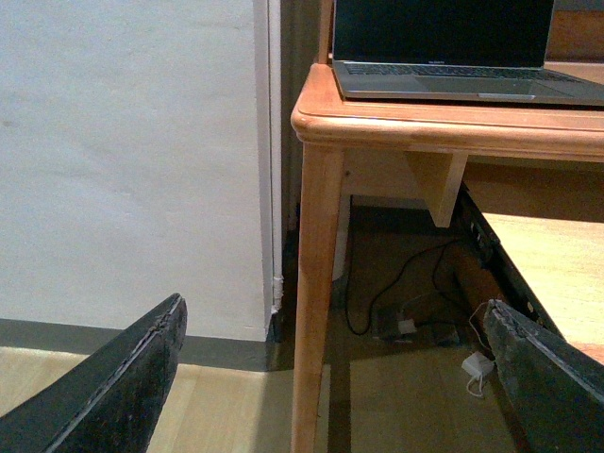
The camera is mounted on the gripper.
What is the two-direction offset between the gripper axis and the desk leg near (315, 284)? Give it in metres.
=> Right: 0.008 metres / down: 0.200 metres.
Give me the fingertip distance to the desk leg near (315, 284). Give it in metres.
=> 0.334 metres.
